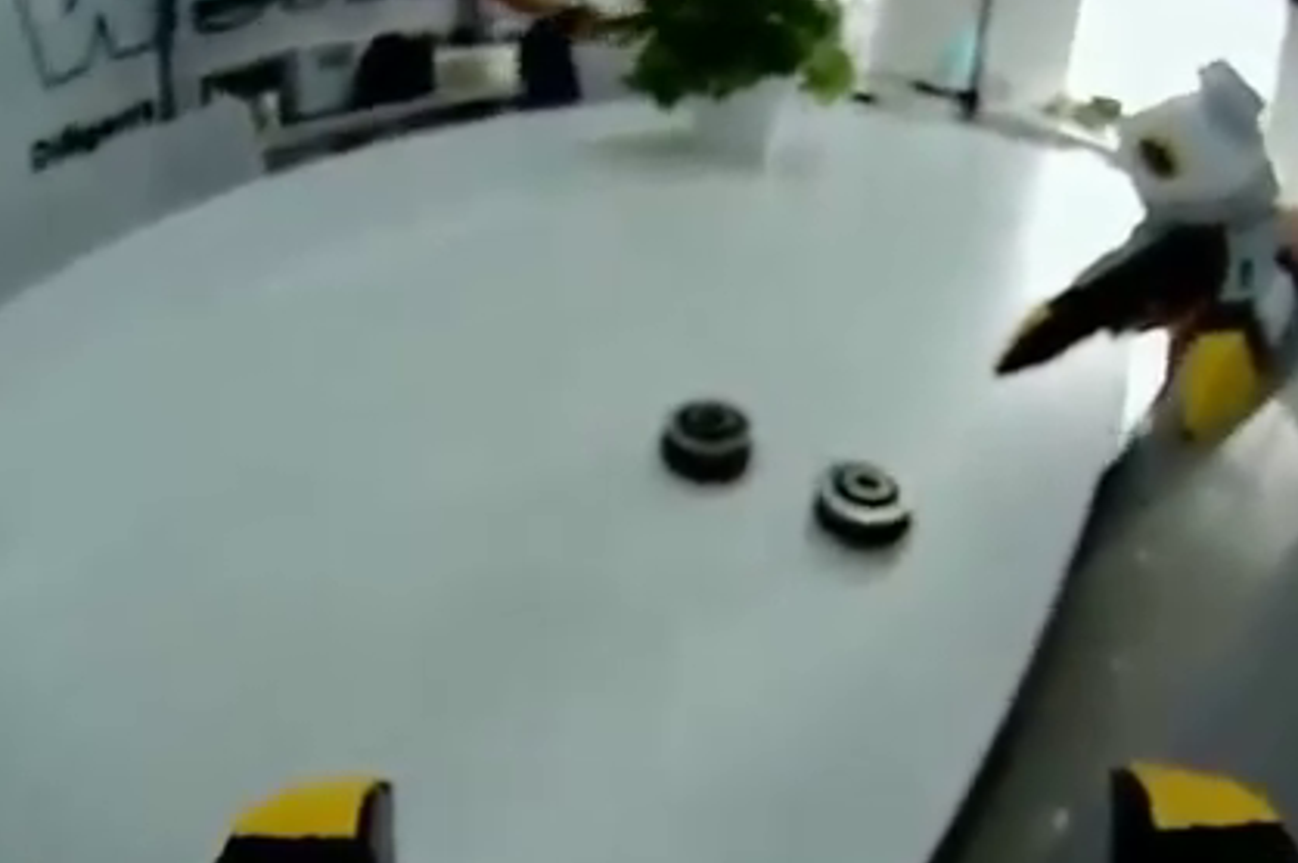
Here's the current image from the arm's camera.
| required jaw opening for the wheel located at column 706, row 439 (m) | 0.042 |
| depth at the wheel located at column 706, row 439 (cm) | 29.4 |
